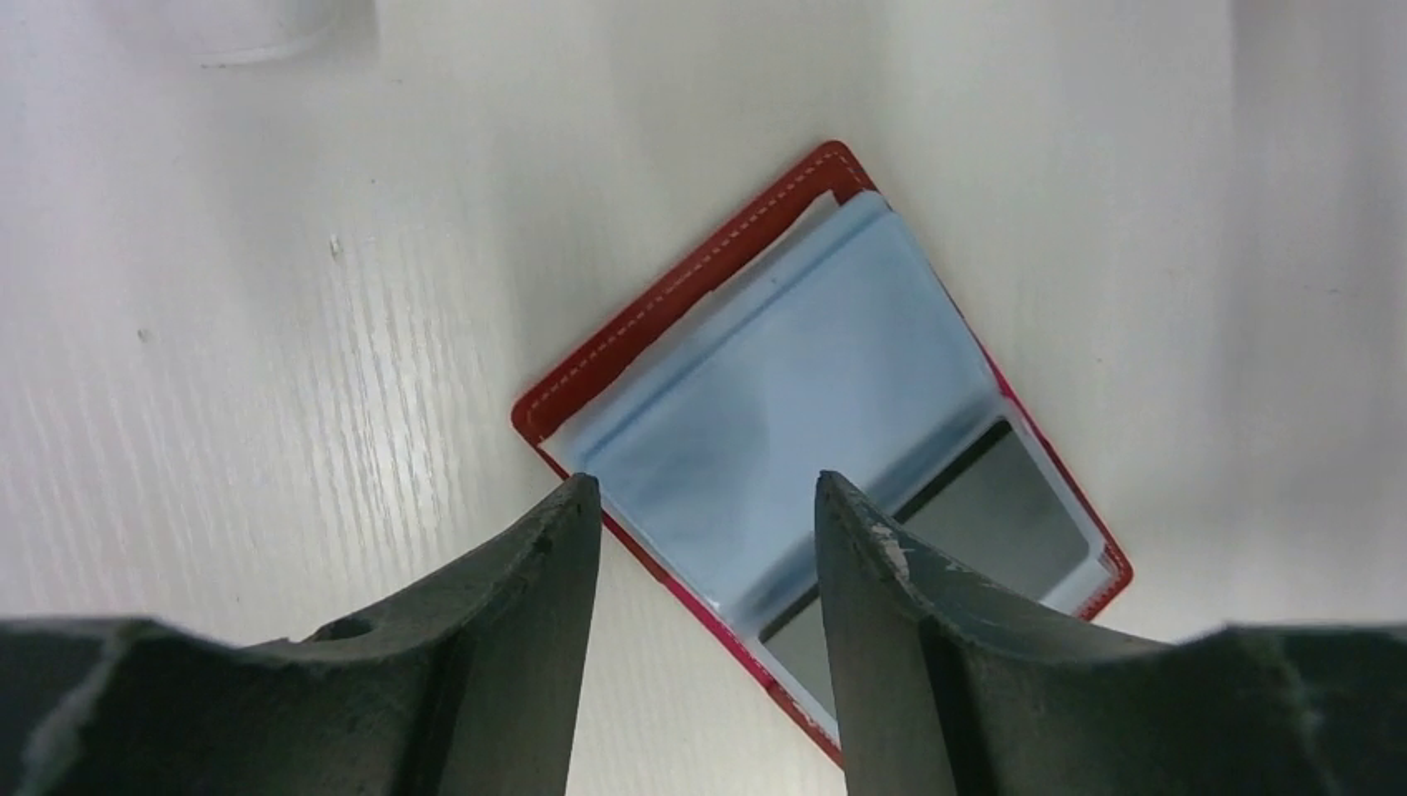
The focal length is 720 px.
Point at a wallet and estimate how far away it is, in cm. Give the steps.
Position in the image: (793, 364)
Edge pixels: (686, 604), (986, 355)
Apparent size = √((986 − 686)² + (604 − 355)²) = 390 px
Real size ≈ 10.5 cm
Depth = focal length × real size / apparent size = 720 × 10.5 / 390 = 19.4 cm
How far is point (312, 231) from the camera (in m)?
0.157
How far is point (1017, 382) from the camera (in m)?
0.201
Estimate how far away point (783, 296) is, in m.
0.179
